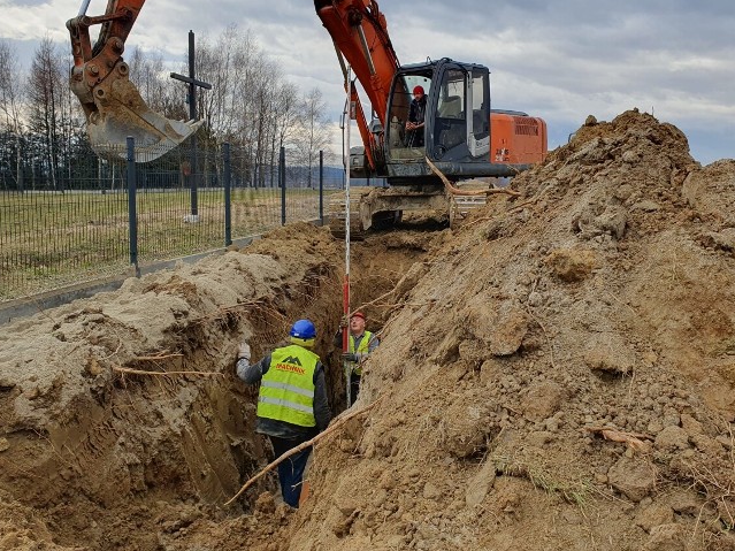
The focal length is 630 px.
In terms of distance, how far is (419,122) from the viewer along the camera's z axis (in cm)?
1112

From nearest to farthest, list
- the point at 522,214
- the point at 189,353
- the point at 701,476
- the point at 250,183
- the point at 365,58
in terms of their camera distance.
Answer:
the point at 701,476 → the point at 522,214 → the point at 189,353 → the point at 365,58 → the point at 250,183

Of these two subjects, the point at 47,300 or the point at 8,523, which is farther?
the point at 47,300

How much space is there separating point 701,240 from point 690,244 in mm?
66

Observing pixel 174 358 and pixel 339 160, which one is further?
pixel 339 160

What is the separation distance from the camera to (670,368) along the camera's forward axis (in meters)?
3.45

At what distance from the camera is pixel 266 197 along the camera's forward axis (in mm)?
14432

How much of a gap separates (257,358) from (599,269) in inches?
190

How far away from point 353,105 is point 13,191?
5.86 m

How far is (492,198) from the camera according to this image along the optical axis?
7.31 meters

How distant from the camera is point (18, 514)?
3.98 meters

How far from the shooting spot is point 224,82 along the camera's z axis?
1645 inches

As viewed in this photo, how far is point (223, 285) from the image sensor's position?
776 cm

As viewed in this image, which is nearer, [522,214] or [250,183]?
[522,214]

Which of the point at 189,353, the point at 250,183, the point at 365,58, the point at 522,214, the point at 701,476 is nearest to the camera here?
the point at 701,476

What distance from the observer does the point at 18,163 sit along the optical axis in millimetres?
7629

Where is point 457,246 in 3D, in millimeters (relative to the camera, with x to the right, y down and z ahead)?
(945, -308, 6666)

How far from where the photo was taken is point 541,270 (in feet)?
13.9

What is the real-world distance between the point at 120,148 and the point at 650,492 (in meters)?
7.11

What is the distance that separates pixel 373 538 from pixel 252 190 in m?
11.3

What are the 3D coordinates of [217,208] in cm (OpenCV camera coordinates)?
(-282, -126, 1167)

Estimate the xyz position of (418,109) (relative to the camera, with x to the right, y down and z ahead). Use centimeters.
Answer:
(90, -298, 1122)

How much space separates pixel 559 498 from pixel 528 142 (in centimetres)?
1273
